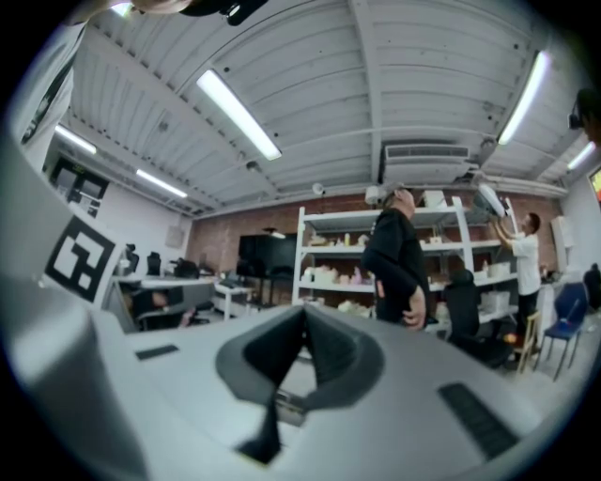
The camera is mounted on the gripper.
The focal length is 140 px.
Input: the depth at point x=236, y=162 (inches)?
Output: 78.0 inches
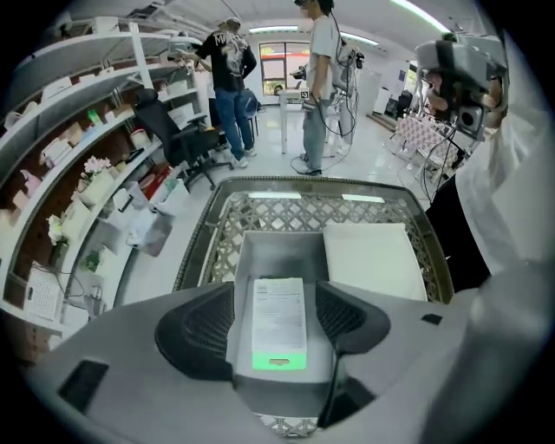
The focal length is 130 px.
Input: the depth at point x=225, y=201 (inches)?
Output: 14.0 inches
